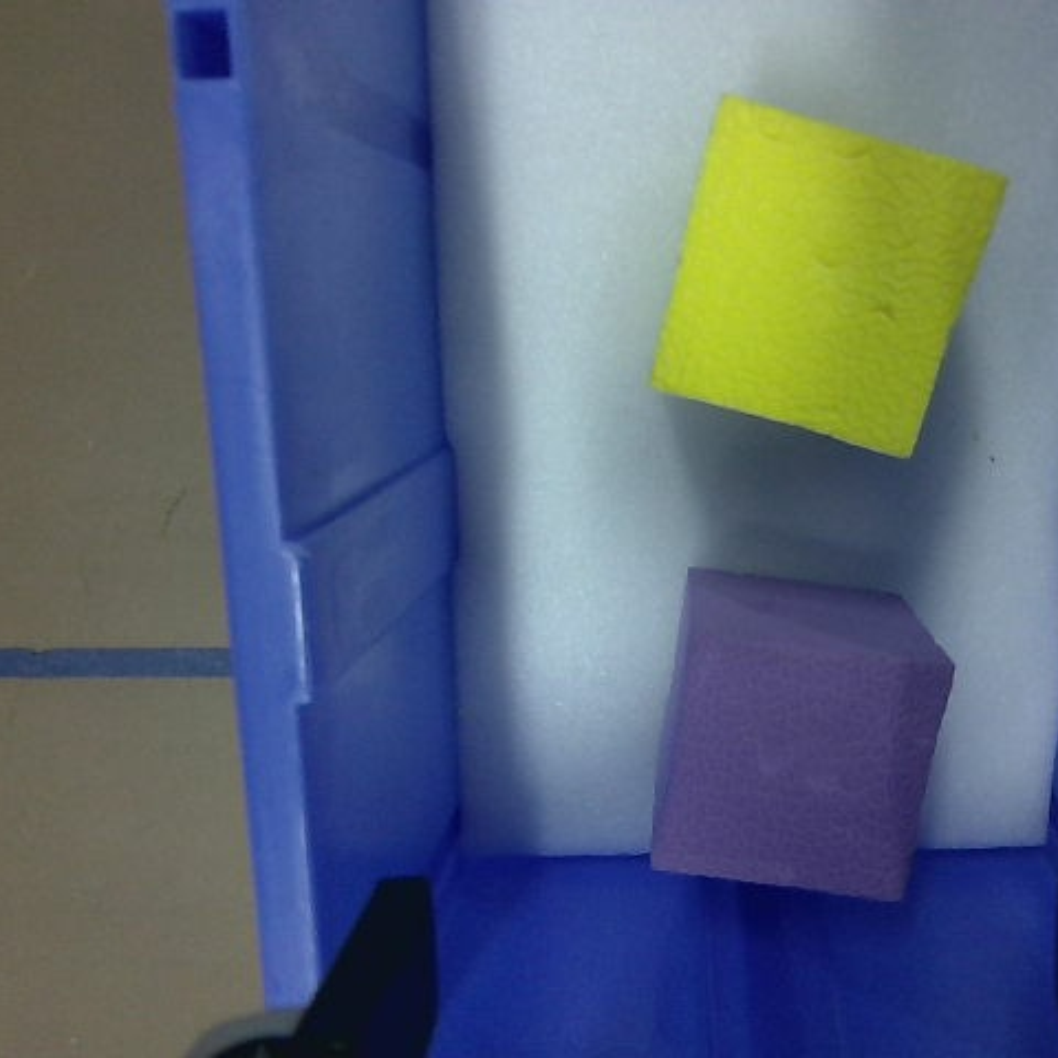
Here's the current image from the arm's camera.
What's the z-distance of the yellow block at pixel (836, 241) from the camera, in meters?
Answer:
0.205 meters
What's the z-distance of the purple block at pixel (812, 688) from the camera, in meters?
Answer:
0.228 meters
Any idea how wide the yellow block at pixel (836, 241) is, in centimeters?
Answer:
5.7 centimeters
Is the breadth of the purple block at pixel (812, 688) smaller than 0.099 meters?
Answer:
yes
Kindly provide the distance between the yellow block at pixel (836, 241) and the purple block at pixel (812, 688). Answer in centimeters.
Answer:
9.6 centimeters
